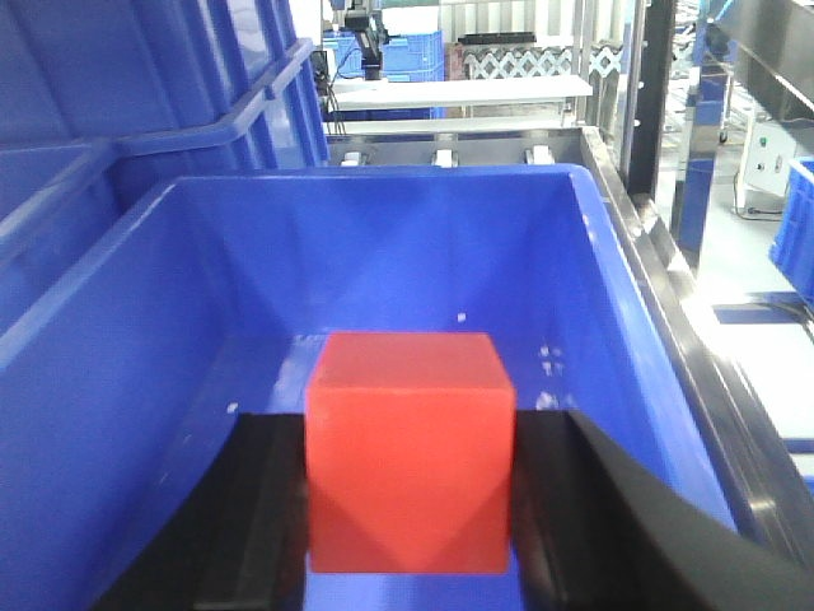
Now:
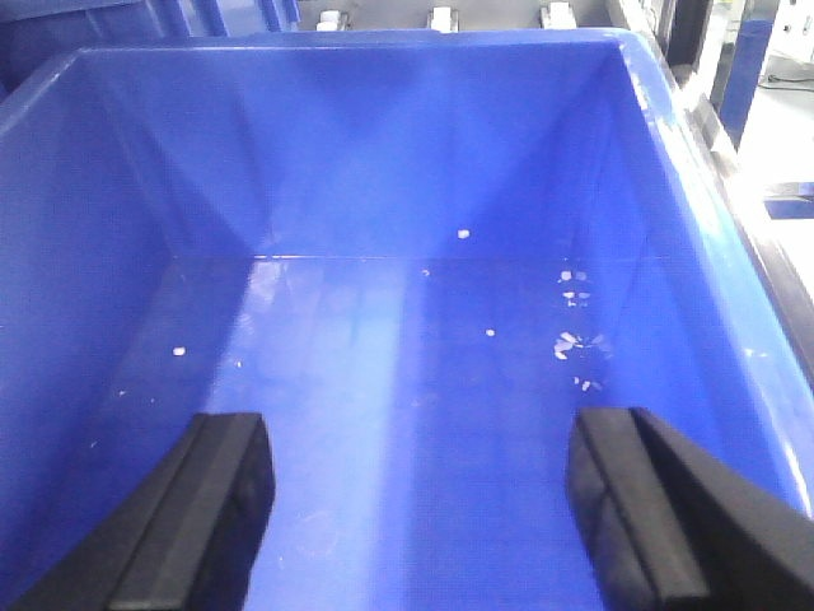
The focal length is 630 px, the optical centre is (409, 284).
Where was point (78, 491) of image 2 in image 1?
[153, 510]
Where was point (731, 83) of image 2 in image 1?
[686, 210]
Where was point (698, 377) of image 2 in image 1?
[616, 389]
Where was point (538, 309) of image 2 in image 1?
[521, 377]
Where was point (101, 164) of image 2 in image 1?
[184, 260]
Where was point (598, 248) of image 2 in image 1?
[564, 325]
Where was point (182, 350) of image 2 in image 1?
[235, 405]
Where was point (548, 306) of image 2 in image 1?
[530, 373]
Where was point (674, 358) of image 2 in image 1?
[606, 384]
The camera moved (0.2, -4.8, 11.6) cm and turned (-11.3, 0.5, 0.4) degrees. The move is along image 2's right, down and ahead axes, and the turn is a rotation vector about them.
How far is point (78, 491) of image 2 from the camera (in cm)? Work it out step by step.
In image 1: (153, 510)
Lens distortion: small
Corrected for the turn = (153, 510) rotated by (11.3, -0.5, -0.4) degrees = (160, 380)
Disparity in y = 380 - 491 = -111 px
Pixels from centre = 380 - 284 = 96 px
Depth = (focal length · move down - pixels from centre · move ahead) / disparity = (630 · (-4.8) - 96 · 11.6) / (-111) = (-3024 - 1113.6) / (-111) = -4137.6 / (-111) = 37.3 cm
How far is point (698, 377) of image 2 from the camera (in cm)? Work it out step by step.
In image 1: (616, 389)
Lens distortion: small
Corrected for the turn = (616, 389) rotated by (11.3, -0.5, -0.4) degrees = (608, 262)
Disparity in y = 262 - 377 = -115 px
Pixels from centre = 262 - 284 = -22 px
Depth = (focal length · move down - pixels from centre · move ahead) / disparity = (630 · (-4.8) - (-22) · 11.6) / (-115) = (-3024 - (-255.2)) / (-115) = -2768.8 / (-115) = 24.1 cm
